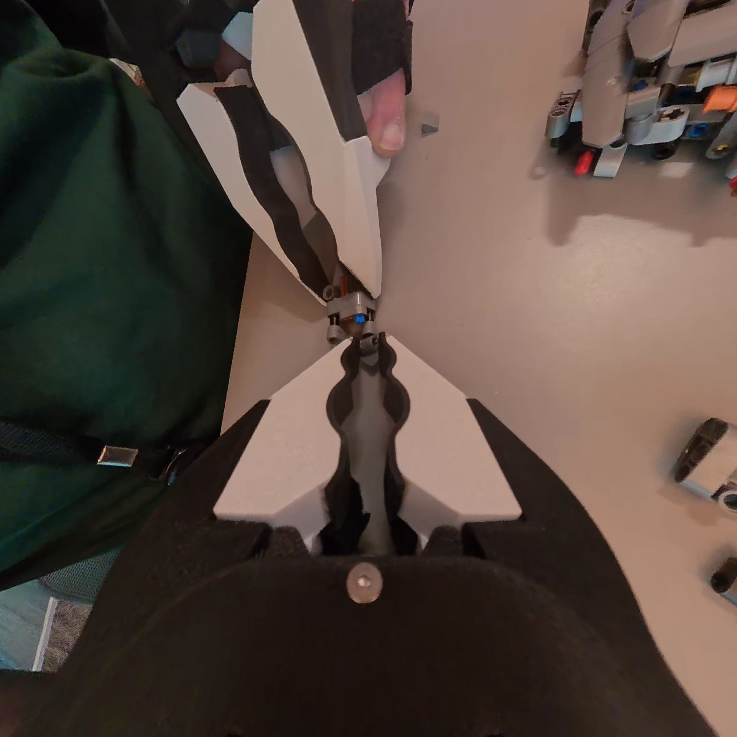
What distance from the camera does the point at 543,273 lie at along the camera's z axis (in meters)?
0.134

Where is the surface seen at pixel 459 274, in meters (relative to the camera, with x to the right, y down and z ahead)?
(0.044, -0.045, 0.148)

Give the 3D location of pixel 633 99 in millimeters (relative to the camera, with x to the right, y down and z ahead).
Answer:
(88, -90, 103)

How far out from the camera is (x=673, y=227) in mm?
120

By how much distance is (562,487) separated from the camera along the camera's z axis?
0.069m

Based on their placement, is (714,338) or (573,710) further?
(714,338)

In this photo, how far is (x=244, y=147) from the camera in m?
0.125

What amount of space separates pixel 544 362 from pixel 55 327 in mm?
212

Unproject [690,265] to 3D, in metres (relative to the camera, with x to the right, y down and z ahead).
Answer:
(0.120, -0.039, 0.115)

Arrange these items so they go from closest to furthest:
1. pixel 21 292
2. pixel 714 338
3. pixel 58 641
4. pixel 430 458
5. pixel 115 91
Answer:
pixel 430 458 → pixel 714 338 → pixel 21 292 → pixel 115 91 → pixel 58 641

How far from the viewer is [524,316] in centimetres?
13.3

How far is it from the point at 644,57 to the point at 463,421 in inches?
5.07

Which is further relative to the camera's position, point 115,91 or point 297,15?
point 115,91

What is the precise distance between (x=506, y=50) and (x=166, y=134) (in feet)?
0.634

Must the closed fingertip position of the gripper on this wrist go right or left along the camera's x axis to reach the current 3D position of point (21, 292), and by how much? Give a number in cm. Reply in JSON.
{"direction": "left", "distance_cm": 14.6}

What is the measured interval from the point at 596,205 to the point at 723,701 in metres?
0.172

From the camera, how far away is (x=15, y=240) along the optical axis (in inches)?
5.08

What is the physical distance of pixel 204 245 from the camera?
0.616ft

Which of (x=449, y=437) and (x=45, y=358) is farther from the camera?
(x=45, y=358)

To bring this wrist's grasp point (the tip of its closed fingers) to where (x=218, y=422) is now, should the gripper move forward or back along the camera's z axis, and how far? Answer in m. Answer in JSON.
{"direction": "forward", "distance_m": 0.047}

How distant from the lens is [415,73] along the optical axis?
184mm

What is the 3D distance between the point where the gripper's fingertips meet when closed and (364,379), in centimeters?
2.1

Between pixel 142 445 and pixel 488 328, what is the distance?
0.622ft

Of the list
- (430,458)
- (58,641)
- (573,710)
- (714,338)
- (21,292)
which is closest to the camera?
(573,710)

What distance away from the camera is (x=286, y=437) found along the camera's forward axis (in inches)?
3.18

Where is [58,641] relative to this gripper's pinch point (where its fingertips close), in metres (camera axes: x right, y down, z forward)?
(-1.208, 1.079, 1.054)
